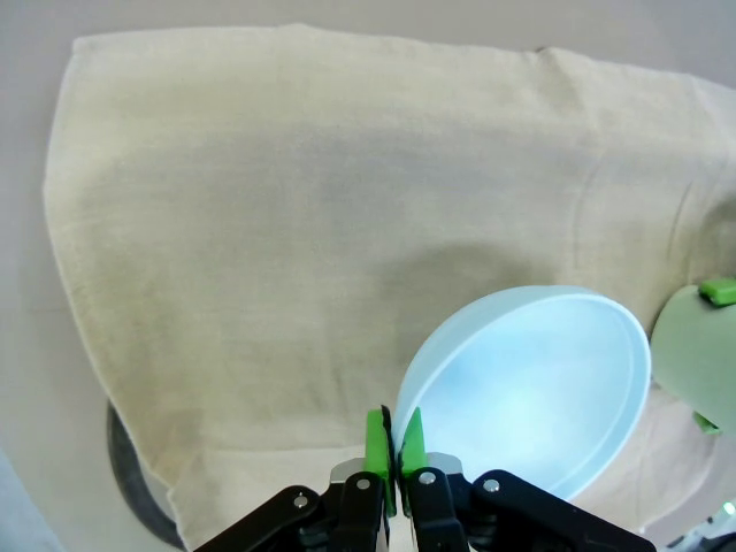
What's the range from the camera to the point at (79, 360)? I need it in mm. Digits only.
151
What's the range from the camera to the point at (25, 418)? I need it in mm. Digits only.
150
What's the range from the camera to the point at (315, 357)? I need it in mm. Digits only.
176
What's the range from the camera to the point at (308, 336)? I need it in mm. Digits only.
172
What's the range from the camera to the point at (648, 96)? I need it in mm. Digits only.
186
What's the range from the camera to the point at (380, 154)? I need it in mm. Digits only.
156
